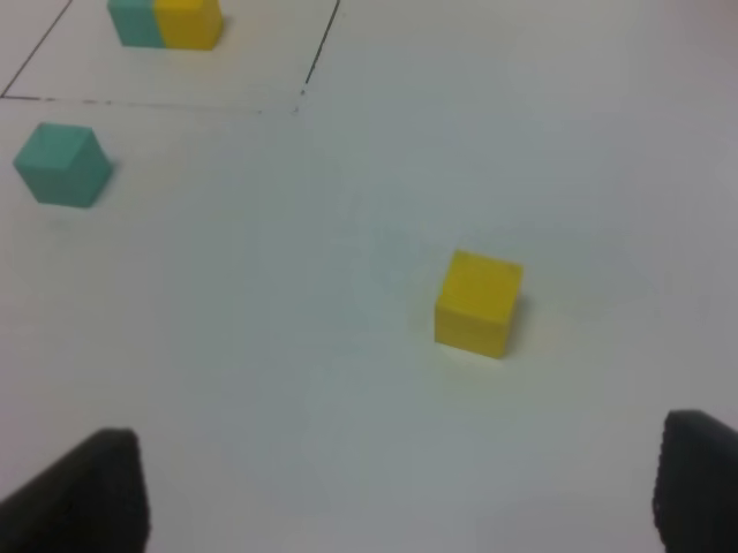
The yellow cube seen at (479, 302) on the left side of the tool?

no

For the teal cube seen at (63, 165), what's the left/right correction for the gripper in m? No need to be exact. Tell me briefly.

Close to 0.19m left.

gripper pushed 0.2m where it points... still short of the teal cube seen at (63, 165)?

yes

